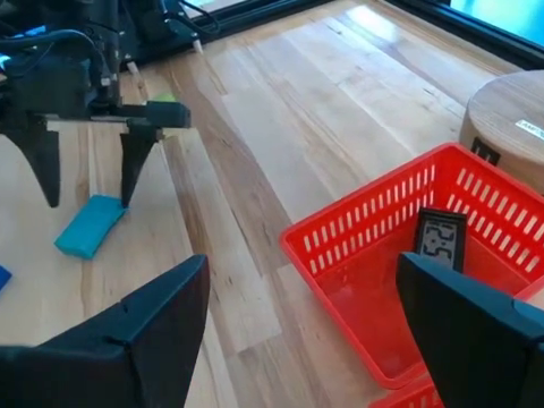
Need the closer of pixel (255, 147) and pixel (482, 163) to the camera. Pixel (482, 163).
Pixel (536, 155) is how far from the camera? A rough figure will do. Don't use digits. Twenty-eight centimetres.
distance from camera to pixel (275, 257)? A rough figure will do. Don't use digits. Thirty centimetres.
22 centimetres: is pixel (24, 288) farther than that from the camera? Yes.
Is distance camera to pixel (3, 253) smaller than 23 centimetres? No.
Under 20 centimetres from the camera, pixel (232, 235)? No.
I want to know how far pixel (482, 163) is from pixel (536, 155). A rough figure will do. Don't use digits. Seven centimetres.
